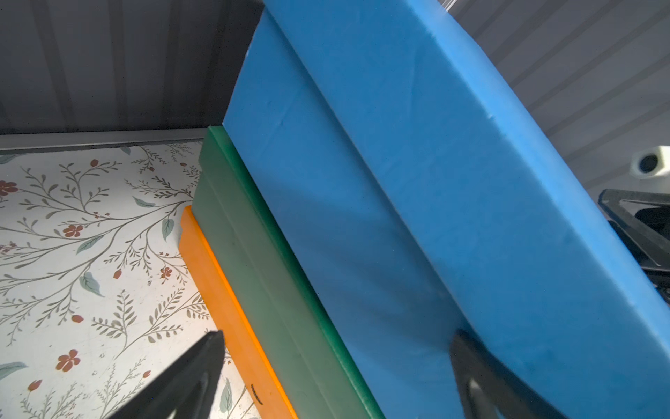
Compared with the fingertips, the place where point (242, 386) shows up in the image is lower.
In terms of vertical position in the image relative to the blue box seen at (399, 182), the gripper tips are further down.
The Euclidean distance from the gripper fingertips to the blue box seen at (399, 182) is 7 cm.
